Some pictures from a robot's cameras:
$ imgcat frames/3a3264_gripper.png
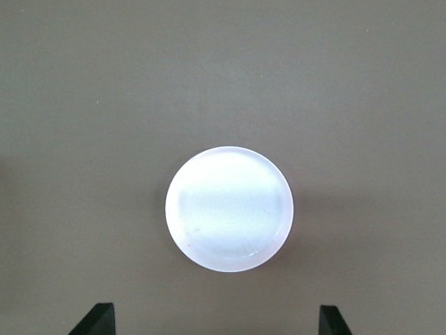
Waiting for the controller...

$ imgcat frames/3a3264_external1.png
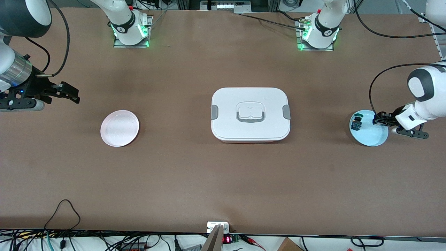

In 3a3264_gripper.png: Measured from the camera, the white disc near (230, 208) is 51.4 cm away.
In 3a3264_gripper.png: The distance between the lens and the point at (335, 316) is 12.8 cm.
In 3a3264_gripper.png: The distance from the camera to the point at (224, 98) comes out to 50.8 cm.
